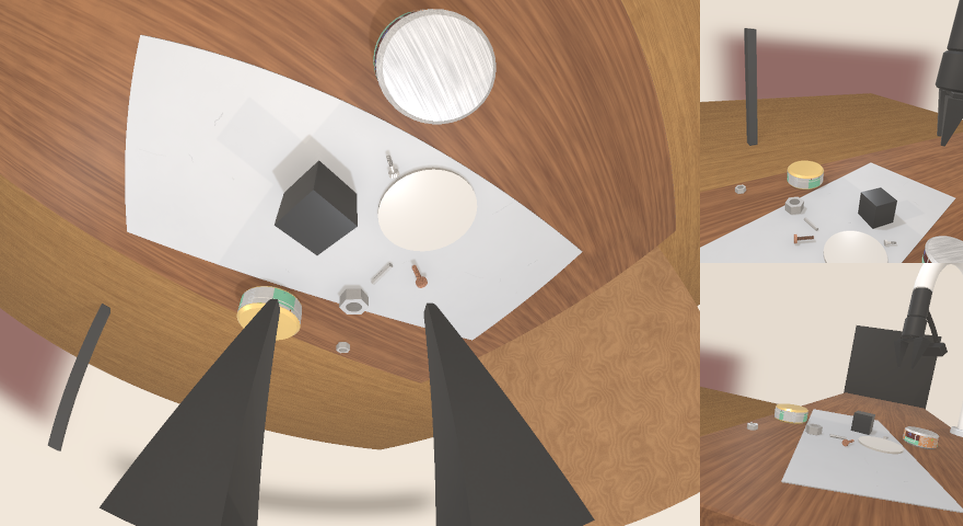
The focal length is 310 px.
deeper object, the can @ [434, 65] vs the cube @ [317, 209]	cube
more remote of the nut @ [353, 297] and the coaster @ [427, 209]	nut
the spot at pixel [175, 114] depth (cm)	21.7
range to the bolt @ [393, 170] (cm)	25.7
